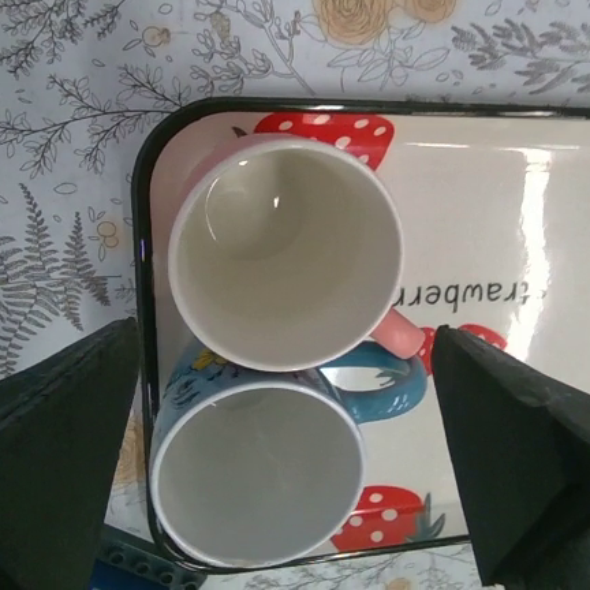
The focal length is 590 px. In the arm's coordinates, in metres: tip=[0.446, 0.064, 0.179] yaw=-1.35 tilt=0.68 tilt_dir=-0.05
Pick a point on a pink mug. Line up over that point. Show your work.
Pink mug: pixel (284, 253)
Spot straight below the gripper: (229, 241)
Error right in the image ≈ 0.027 m
Error up in the image ≈ -0.006 m
Image right, in the arm's axes = (cos(yaw), sin(yaw)) = (cos(-1.35), sin(-1.35)) = (0.219, -0.976)
Image up, in the arm's axes = (-sin(yaw), cos(yaw)) = (0.976, 0.219)
Move = error right × image right + error up × image up = 0.027 × (0.219, -0.976) + (-0.006) × (0.976, 0.219) = (0.000, -0.028) m
New position = tip + move = (0.446, 0.064) + (0.000, -0.028) = (0.446, 0.036) m
Length of the move = √(0.000² + (-0.028)²) = 0.028 m
Already lined up (within 0.02 m)? 0.028 ≥ 0.02, so no
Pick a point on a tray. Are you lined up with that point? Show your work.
Tray: pixel (587, 264)
Spot straight below the gripper: (229, 241)
Error right in the image ≈ 0.213 m
Error up in the image ≈ -0.023 m
Image right, in the arm's axes = (cos(yaw), sin(yaw)) = (cos(-1.35), sin(-1.35)) = (0.219, -0.976)
Image up, in the arm's axes = (-sin(yaw), cos(yaw)) = (0.976, 0.219)
Move = error right × image right + error up × image up = 0.213 × (0.219, -0.976) + (-0.023) × (0.976, 0.219) = (0.024, -0.213) m
New position = tip + move = (0.446, 0.064) + (0.024, -0.213) = (0.470, -0.149) m
Length of the move = √(0.024² + (-0.213)²) = 0.214 m
Lined up (within 0.02 m)? 0.214 ≥ 0.02, so no
